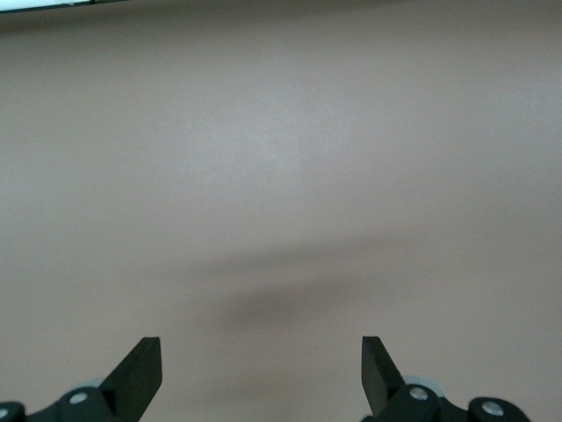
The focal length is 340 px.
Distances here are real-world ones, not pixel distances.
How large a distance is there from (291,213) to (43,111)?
44.8 cm

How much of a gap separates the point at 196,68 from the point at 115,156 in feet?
0.656

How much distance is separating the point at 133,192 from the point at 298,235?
289 mm

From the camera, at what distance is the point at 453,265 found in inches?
23.69

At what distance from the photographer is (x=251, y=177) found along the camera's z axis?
57.9 centimetres

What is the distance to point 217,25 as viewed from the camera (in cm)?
55.6

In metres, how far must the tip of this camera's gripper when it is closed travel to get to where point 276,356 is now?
0.482

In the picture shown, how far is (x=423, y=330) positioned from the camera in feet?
2.000

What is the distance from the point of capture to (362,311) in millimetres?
604

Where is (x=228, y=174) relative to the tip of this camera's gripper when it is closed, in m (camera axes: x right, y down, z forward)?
(-0.083, -0.131, 0.414)

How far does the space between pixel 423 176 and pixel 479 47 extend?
23.5 cm

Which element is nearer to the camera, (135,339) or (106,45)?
(106,45)

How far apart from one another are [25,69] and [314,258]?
57.2 centimetres

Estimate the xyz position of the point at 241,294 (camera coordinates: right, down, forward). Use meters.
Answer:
(-0.075, 0.140, 0.596)

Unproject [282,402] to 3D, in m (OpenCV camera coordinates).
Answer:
(-0.003, 0.340, 0.614)

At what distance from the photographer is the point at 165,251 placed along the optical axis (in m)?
0.586

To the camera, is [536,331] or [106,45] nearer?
[106,45]

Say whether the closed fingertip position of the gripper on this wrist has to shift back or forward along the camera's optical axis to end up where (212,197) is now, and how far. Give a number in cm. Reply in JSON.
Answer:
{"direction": "forward", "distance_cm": 41.6}

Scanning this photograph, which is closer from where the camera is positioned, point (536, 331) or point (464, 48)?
point (464, 48)

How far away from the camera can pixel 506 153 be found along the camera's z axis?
1.926 ft

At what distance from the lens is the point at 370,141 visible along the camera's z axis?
1.901 feet

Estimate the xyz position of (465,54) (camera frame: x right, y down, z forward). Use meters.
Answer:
(0.308, -0.272, 0.571)

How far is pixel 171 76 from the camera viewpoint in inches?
22.10

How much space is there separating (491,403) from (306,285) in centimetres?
50.7

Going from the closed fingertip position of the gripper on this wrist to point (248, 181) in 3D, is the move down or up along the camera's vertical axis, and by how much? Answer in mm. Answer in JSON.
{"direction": "up", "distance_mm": 119}
